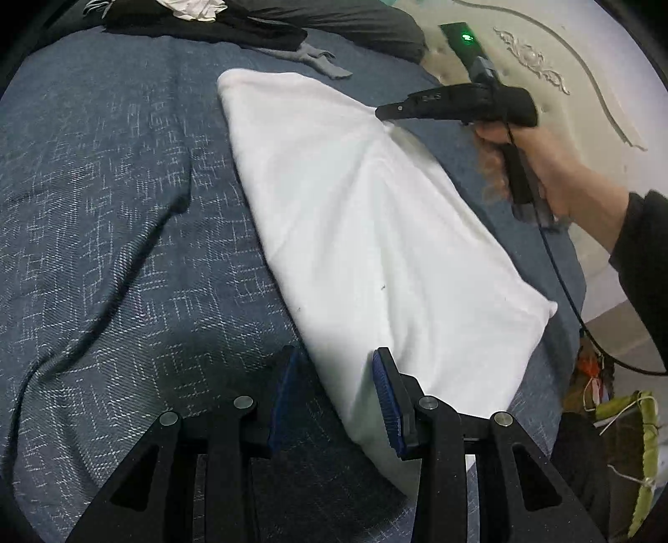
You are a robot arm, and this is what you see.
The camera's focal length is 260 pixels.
(1) Please report the distance between the lens and point (x=394, y=380). [cm]
Solution: 9.1 cm
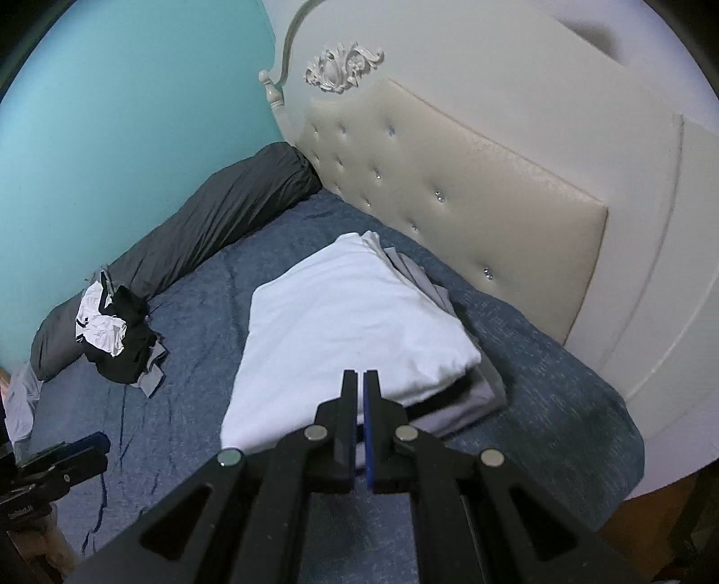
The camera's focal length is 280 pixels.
(2) Please report the distance between the lens and the rolled dark grey duvet @ (x=215, y=220). [cm]
Solution: 76.1 cm
